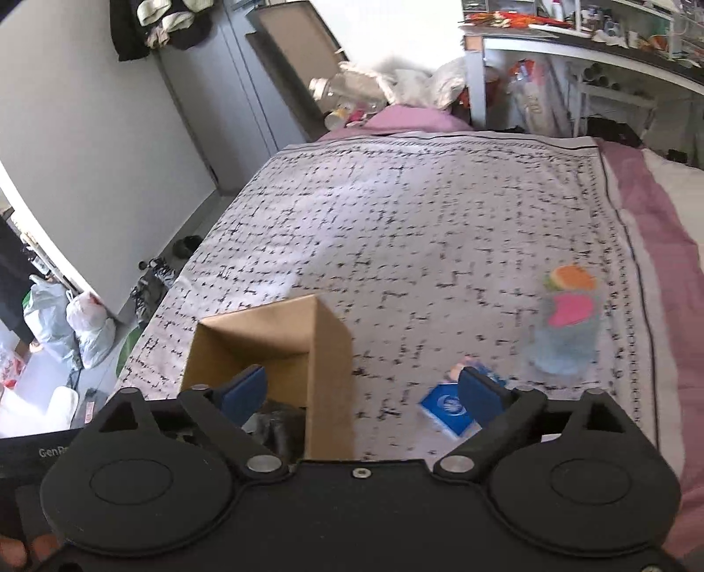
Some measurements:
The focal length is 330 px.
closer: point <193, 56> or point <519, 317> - Point <519, 317>
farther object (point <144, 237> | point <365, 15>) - Point <144, 237>
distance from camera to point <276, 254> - 514 millimeters
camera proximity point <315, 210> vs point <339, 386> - Point <339, 386>
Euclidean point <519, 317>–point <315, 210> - 385 millimeters
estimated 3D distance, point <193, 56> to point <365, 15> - 818 millimeters
